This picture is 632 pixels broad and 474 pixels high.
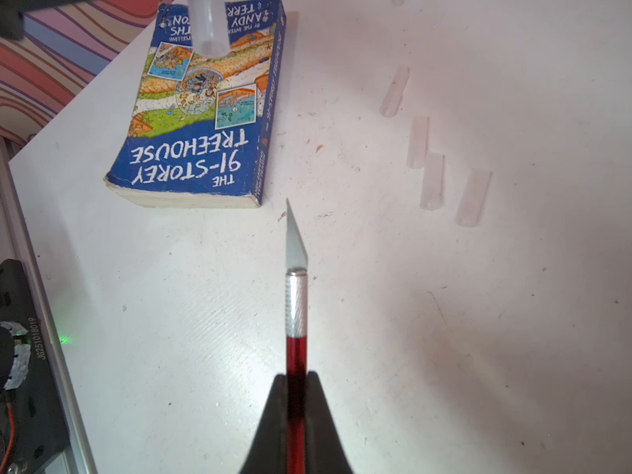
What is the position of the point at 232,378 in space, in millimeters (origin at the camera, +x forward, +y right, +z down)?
(196, -63, 99)

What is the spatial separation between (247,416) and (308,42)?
0.318 metres

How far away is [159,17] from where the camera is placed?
0.876 feet

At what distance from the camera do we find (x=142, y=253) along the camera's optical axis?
0.795 ft

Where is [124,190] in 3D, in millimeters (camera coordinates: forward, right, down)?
(219, -167, -38)

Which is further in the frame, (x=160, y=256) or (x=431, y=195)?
(x=160, y=256)

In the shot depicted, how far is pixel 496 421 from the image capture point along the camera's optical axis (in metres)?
0.162

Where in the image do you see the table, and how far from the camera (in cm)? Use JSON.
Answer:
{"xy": [506, 328], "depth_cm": 17.3}

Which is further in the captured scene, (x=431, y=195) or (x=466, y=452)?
(x=431, y=195)

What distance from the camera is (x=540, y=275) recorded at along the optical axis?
17.7 centimetres

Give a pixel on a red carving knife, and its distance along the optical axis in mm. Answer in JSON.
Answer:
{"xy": [296, 312], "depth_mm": 85}

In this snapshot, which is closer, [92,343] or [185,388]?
[185,388]

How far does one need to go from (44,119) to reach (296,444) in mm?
552

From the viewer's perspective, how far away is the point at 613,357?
0.160m

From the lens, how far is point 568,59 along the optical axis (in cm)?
21.2

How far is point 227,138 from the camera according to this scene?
22.4 cm

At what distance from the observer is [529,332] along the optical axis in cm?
17.0

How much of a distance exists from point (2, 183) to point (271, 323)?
401mm

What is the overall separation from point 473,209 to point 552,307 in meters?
0.071
